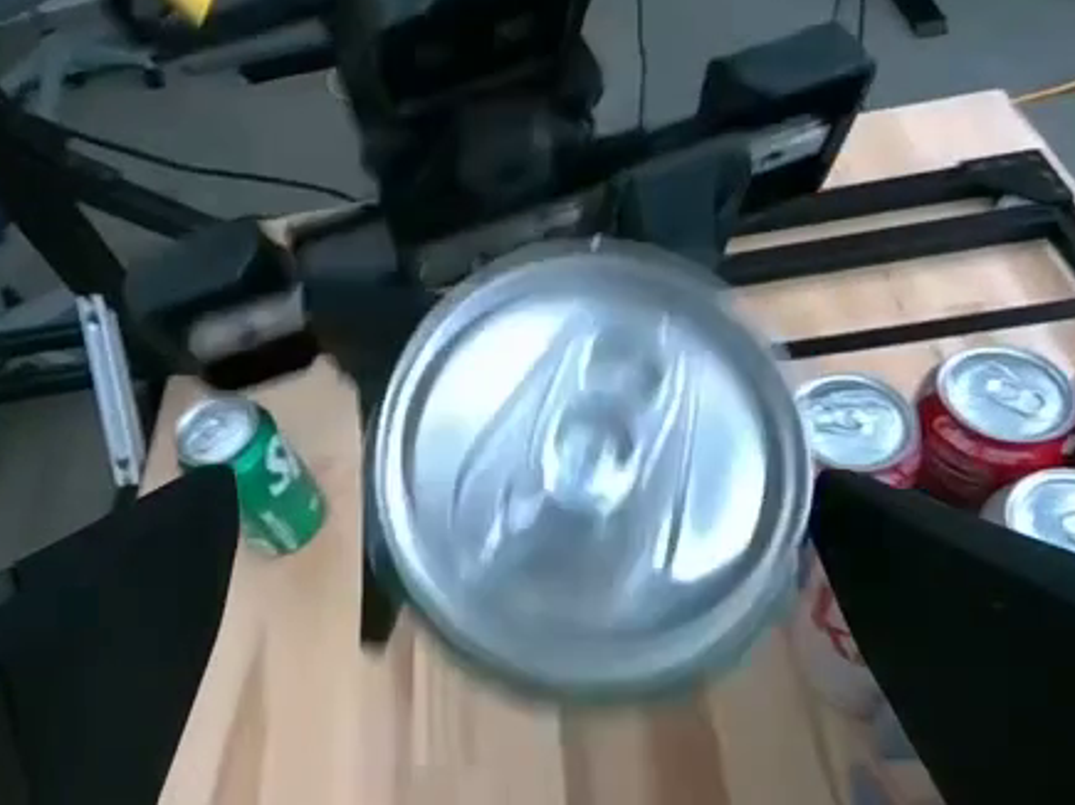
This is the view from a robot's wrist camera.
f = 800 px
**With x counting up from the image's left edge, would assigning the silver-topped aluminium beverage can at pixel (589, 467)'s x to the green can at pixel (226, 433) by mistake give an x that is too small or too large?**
too large

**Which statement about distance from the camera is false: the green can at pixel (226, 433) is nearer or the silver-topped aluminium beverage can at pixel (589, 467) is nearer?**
the green can is nearer

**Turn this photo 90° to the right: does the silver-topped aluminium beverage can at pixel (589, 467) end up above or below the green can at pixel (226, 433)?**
below

